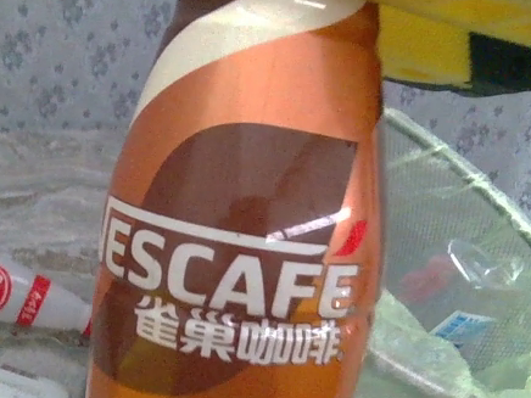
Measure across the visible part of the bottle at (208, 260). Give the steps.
Real span ~ 5.0 cm
Edges: (100, 252), (380, 273)
Span in pixels = sqrt((380 - 100)**2 + (273 - 252)**2) = 281 px
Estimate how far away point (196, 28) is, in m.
0.077
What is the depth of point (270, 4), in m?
0.073
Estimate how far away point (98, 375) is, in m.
0.092
